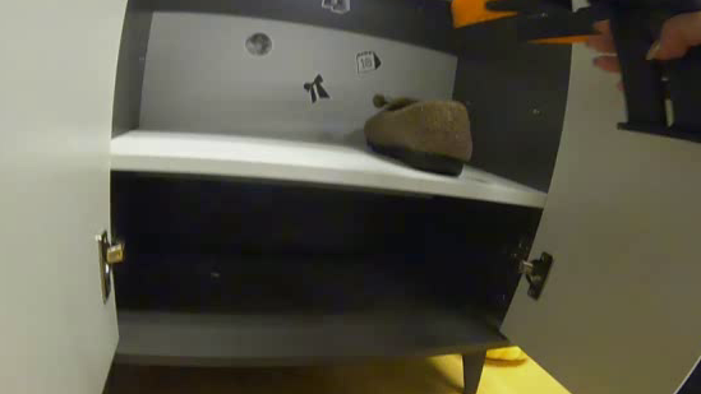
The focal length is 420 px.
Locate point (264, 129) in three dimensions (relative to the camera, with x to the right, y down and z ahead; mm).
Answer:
(-123, -116, 589)

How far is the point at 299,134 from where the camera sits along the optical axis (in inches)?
23.86

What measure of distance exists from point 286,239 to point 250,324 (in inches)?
10.21

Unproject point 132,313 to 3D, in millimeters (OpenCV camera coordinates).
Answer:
(-226, 134, 364)

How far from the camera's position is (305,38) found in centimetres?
56.8

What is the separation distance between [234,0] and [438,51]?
331mm

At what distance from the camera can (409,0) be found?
0.596 meters

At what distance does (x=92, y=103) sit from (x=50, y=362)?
19.0 centimetres

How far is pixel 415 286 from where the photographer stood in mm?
569

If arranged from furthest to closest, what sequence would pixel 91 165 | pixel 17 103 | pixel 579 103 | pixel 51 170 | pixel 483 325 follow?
pixel 483 325, pixel 579 103, pixel 91 165, pixel 51 170, pixel 17 103

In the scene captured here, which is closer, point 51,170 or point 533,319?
point 51,170

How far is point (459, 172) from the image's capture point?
426mm

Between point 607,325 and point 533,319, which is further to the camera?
point 533,319

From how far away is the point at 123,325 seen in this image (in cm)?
33.8

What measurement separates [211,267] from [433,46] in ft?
1.717

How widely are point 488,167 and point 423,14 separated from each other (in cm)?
30.1

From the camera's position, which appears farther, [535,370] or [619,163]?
[535,370]

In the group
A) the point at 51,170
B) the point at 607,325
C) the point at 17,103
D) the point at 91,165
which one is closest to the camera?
the point at 17,103

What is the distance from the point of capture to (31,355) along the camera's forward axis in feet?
0.456

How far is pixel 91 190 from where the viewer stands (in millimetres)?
244

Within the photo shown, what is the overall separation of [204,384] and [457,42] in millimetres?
699

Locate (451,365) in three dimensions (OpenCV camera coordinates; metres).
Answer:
(0.164, 0.283, 0.563)

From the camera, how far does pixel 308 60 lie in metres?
0.579
